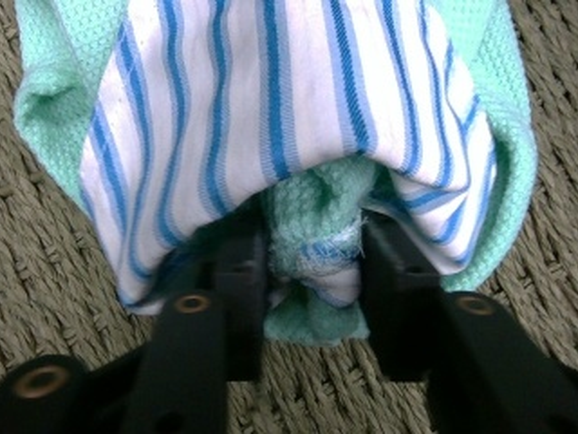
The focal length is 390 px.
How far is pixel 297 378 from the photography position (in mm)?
129

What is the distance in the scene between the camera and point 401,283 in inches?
2.91

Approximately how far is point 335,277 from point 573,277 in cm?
9.5

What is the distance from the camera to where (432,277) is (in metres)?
0.074

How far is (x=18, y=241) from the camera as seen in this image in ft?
0.413

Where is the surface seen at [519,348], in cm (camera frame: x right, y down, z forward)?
(3.6, 2.0, 6.2)

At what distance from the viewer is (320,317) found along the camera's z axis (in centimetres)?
9.8

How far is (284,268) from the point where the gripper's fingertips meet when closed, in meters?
0.023

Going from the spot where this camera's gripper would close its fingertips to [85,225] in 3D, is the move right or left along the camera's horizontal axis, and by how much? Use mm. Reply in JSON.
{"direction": "left", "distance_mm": 73}

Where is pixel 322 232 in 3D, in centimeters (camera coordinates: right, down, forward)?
(0.7, 0.3, 8.9)

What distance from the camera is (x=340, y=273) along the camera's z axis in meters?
0.091

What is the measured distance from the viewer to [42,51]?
0.097 meters

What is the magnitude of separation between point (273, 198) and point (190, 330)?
0.038m

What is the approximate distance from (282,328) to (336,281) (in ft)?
0.071

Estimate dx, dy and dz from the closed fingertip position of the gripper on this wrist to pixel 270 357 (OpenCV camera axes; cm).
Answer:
(-1.2, 3.8, 1.5)

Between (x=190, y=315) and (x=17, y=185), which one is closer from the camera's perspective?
(x=190, y=315)

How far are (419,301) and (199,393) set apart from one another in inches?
1.72

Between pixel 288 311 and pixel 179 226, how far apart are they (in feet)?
0.124

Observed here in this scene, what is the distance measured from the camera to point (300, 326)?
4.04 inches

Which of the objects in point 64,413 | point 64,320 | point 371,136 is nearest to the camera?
point 64,413

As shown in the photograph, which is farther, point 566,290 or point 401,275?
point 566,290

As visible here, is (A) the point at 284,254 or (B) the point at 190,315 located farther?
(A) the point at 284,254

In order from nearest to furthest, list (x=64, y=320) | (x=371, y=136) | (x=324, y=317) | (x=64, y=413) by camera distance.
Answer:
(x=64, y=413) → (x=371, y=136) → (x=324, y=317) → (x=64, y=320)

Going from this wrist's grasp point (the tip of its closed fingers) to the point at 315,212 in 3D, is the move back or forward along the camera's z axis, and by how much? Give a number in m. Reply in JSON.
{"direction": "back", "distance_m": 0.024}

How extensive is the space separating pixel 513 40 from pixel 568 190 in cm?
5.7

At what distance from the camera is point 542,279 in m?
0.134

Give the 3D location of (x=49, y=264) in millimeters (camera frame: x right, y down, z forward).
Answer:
(-79, 16, 126)
